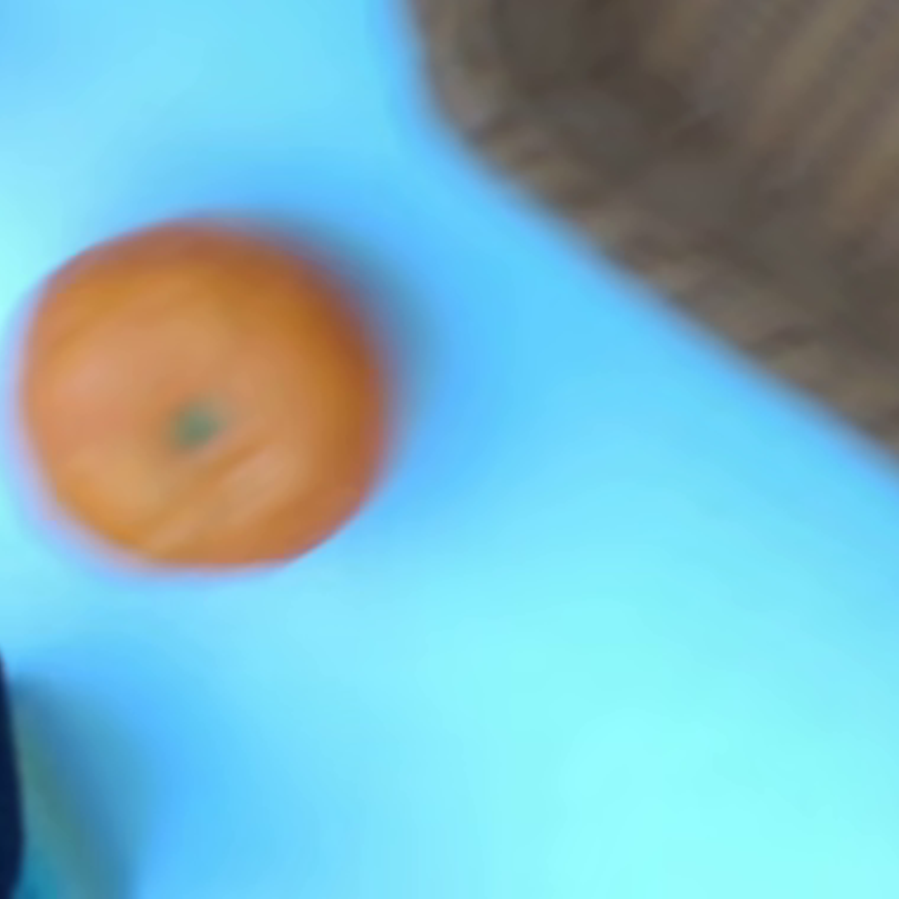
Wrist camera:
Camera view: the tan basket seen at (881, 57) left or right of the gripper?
Right.
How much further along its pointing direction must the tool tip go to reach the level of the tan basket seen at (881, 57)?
7.8 inches.
